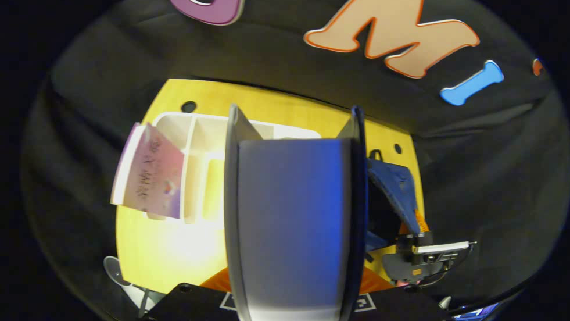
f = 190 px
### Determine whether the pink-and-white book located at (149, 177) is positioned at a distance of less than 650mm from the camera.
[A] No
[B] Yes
[B]

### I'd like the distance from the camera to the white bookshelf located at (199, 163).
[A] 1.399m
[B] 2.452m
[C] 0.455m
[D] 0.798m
[C]

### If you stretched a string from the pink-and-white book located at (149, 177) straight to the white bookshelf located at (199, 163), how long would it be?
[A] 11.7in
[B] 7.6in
[B]

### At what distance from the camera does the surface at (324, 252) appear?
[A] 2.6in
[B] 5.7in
[A]

